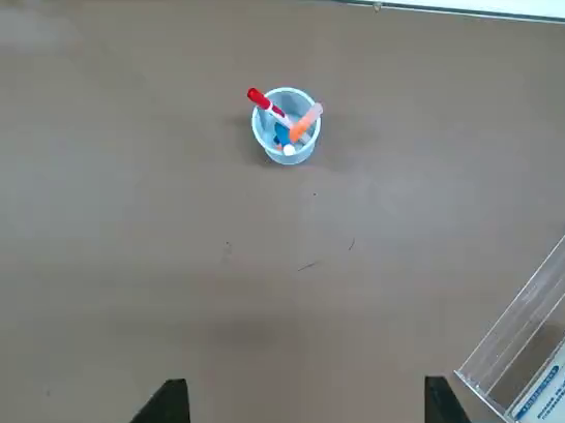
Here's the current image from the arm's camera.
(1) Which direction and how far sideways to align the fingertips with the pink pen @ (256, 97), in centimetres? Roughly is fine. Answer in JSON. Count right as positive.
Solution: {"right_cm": -9}
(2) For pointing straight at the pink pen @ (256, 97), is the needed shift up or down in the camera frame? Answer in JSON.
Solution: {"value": "up"}
